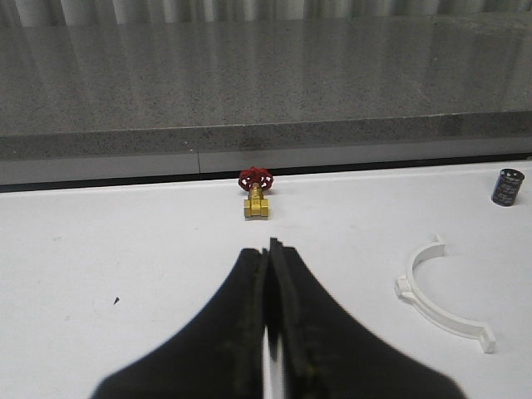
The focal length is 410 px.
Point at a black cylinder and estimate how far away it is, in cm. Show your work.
Position in the image: (510, 179)
Edges: (500, 204), (514, 169)
Size in pixels = √((514 − 500)² + (204 − 169)²) = 38 px
True size ≈ 5.2 cm
Depth = focal length × true size ÷ size in pixels = 410 × 5.2 ÷ 38 = 56.1 cm
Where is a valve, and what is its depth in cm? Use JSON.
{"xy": [255, 180], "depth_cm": 59.5}
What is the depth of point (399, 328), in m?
0.42
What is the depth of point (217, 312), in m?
0.08
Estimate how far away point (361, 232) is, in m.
0.54
